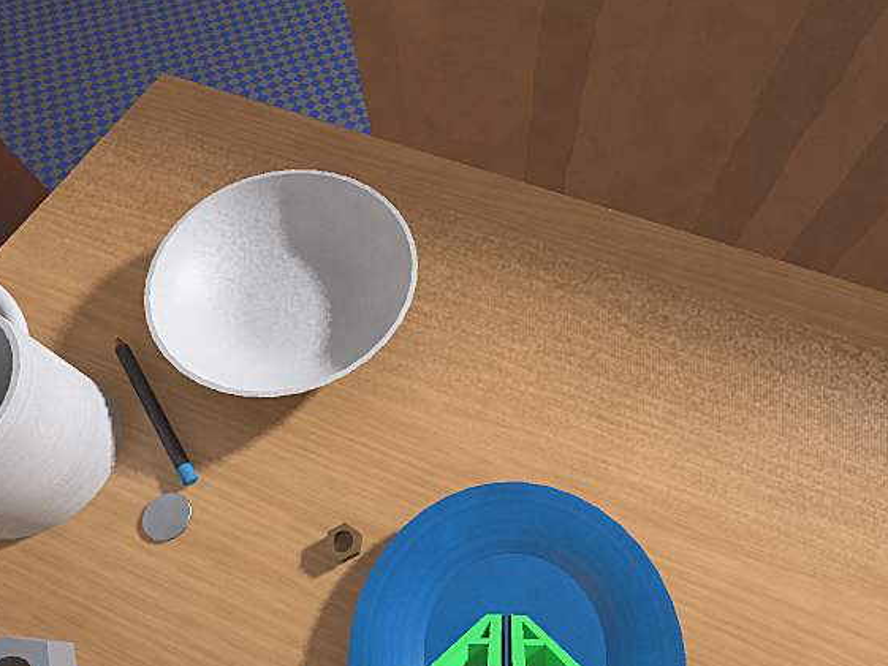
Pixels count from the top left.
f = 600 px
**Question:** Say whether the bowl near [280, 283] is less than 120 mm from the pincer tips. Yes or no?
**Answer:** No

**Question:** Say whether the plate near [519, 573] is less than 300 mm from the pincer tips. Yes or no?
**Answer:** Yes

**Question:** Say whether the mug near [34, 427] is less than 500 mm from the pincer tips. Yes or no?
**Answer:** Yes

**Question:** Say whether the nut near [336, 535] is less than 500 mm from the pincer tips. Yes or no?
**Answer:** Yes

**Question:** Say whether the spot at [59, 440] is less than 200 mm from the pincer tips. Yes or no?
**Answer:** No

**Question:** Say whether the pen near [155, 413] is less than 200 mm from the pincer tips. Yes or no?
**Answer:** No

